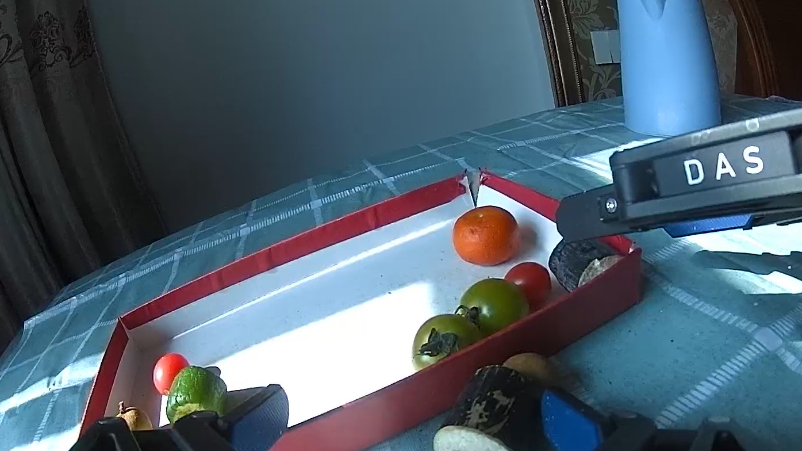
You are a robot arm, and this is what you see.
Would pulling the small red tomato at 170,359 toward the orange at 486,237 mean dragging it to the left in the image?
No.
With two side-by-side cameras at this spot, which would have the bigger pixel offset between views: the orange at 486,237 or the light blue kettle at 668,69?
The orange.
Would the green fruit at 196,388 be cut away before the middle if you cropped the photo bit by bit from its left side?
Yes.
If a portrait-mode effect kept the foreground crisp and blurred the background, which of the light blue kettle at 668,69 or the orange at 486,237 would end up sharper?
The orange.
Working up from the photo's lower edge, would the light blue kettle at 668,69 be met sooner than the small red tomato at 170,359?
No.
